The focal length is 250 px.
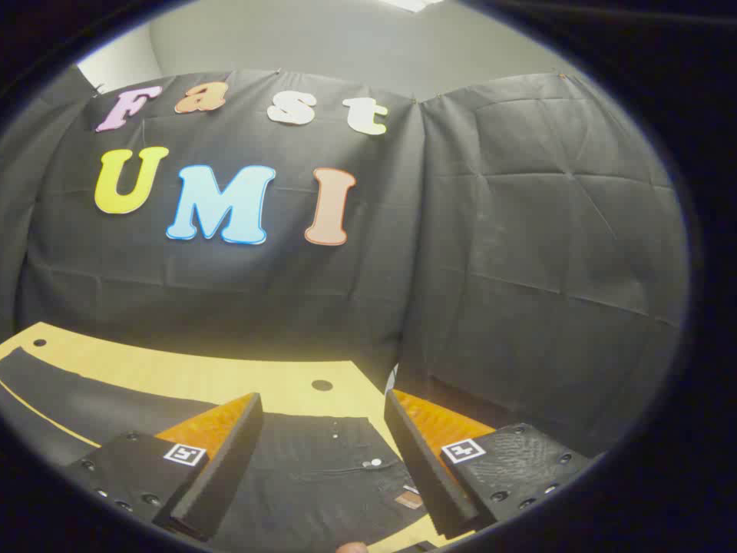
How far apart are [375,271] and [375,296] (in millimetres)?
107

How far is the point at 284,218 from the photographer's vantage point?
2.461ft

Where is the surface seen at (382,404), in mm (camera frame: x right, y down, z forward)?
(45, 327, 492)

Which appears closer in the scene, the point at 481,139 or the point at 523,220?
the point at 523,220

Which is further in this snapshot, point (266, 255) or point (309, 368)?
point (266, 255)

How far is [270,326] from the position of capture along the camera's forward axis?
2.474 feet

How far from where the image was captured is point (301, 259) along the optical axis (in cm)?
79.7

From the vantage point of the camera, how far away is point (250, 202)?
0.687 meters

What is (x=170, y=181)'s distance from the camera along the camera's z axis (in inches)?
21.97

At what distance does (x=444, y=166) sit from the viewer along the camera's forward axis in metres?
0.835

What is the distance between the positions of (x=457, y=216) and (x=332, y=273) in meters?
0.488

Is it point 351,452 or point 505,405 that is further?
point 505,405

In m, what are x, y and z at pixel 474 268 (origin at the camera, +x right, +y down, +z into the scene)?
(0.330, -0.029, 0.709)

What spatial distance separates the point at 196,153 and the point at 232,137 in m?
0.144

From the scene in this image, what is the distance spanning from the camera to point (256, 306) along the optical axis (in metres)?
0.728

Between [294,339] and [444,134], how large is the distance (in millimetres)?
1088

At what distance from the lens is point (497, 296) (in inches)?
24.85
